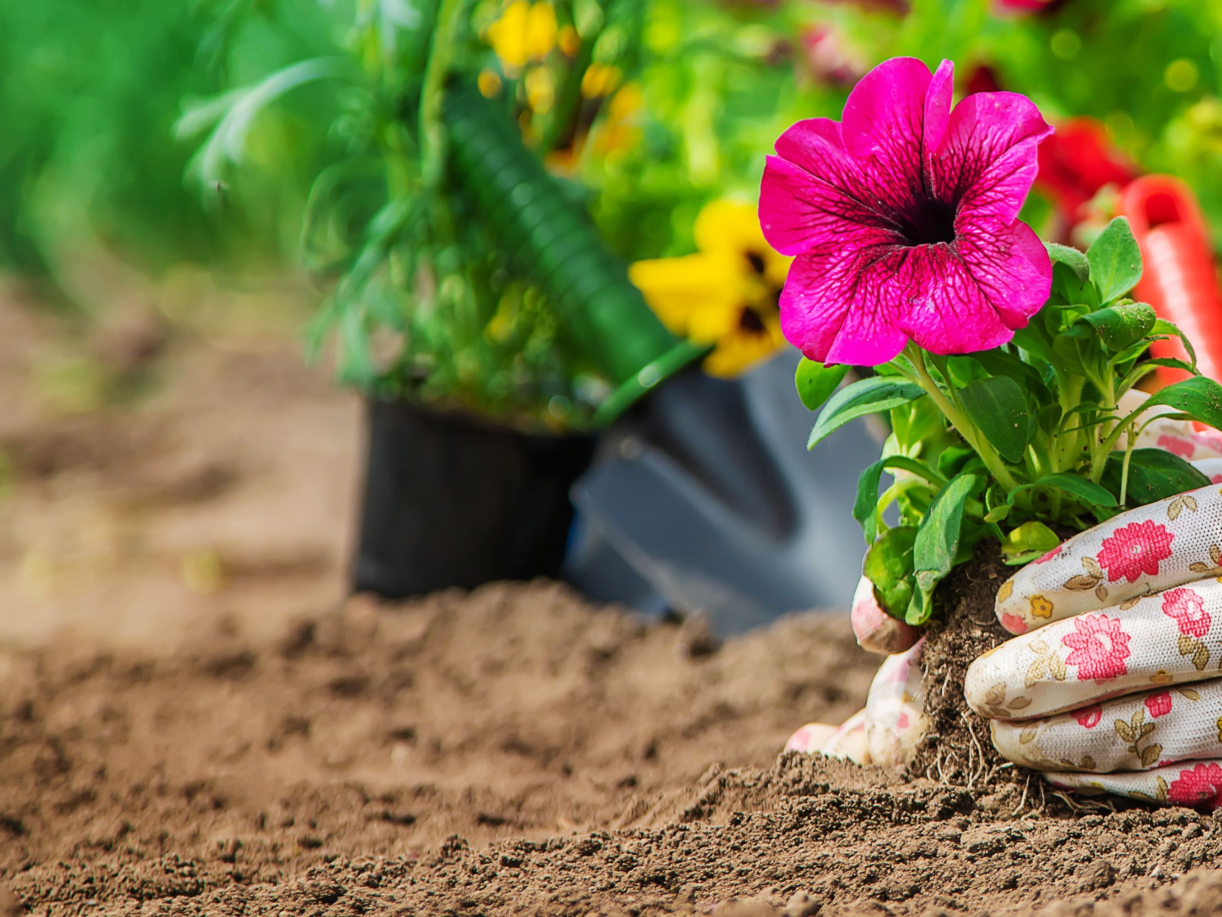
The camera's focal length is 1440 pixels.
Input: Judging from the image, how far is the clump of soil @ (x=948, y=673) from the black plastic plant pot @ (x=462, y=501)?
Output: Approx. 26.6 centimeters.
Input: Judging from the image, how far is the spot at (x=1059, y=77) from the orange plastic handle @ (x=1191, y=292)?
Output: Approx. 19.7 centimeters.
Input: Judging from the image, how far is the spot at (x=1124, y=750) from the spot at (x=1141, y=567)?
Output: Approx. 3.5 centimeters.
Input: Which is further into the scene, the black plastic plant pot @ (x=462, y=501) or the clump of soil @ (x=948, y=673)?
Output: The black plastic plant pot.
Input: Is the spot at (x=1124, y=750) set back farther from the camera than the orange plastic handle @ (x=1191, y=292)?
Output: Nope.
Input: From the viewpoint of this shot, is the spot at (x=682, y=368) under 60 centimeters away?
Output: Yep.
